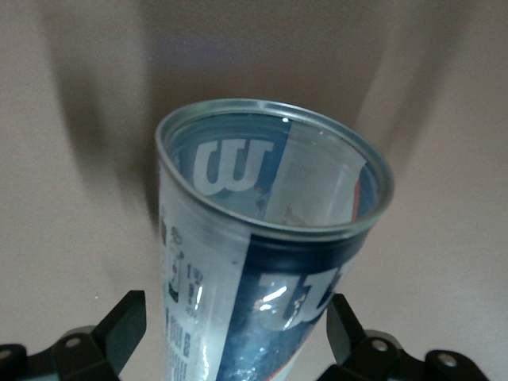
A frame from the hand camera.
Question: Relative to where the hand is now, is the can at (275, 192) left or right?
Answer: Right

